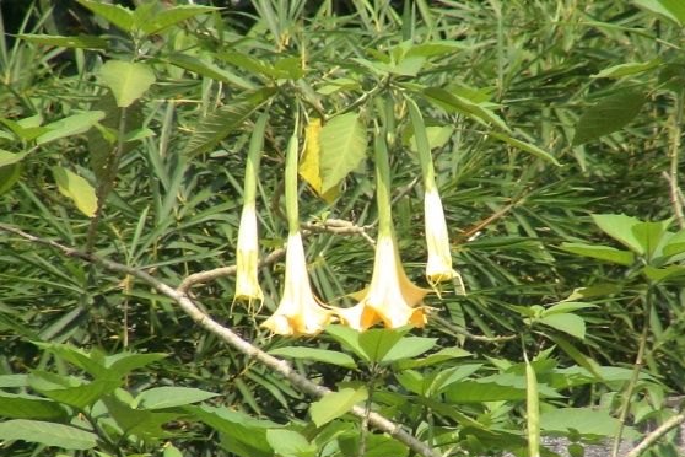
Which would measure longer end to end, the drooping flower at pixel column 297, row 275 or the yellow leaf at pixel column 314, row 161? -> The drooping flower
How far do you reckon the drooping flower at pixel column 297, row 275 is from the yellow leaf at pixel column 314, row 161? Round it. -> 0.3 metres
